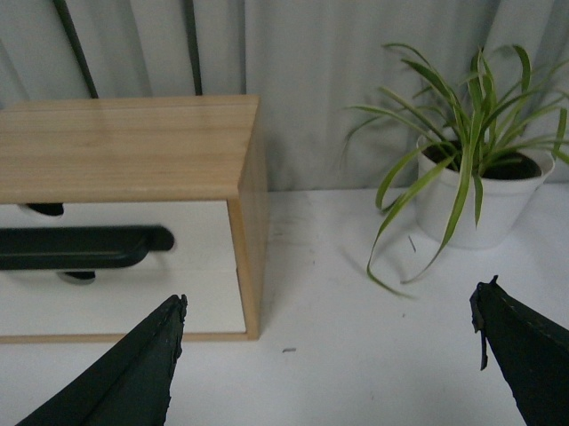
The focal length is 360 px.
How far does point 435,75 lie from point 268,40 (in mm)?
253

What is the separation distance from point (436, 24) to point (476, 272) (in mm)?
357

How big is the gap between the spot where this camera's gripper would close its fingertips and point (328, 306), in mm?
367

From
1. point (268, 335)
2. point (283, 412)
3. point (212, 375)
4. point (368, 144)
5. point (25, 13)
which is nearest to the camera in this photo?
point (283, 412)

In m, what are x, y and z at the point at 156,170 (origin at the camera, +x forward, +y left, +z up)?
(0.311, 0.113, 0.041)

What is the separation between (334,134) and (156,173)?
0.36m

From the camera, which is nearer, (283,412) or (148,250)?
(148,250)

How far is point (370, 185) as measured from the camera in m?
0.67

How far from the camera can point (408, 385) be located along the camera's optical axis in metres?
0.36

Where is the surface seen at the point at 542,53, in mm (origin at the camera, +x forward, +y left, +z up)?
(513, -377, 240)

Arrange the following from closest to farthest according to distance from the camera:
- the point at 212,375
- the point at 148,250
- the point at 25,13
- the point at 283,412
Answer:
the point at 148,250 → the point at 283,412 → the point at 212,375 → the point at 25,13

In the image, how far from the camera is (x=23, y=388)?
0.37 meters

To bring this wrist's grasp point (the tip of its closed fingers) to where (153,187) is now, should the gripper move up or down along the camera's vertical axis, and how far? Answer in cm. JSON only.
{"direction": "up", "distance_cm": 4.7}

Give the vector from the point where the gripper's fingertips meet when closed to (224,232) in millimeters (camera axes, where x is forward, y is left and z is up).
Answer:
(209, 61, 10)

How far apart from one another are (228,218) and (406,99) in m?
0.40

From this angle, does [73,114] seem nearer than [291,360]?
No

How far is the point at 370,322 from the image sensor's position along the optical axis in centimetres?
43.0

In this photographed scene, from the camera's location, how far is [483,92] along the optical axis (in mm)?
457

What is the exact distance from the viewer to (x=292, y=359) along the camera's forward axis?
15.43 inches

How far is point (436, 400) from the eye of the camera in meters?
0.35

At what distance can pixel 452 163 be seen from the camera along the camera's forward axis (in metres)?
0.50

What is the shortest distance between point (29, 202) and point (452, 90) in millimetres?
575

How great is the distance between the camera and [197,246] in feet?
1.05

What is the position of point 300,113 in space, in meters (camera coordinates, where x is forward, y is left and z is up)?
(0.571, -0.024, 0.169)

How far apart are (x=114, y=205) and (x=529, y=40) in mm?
575

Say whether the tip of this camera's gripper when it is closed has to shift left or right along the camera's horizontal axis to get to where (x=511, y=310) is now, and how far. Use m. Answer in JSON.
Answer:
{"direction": "right", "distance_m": 0.047}
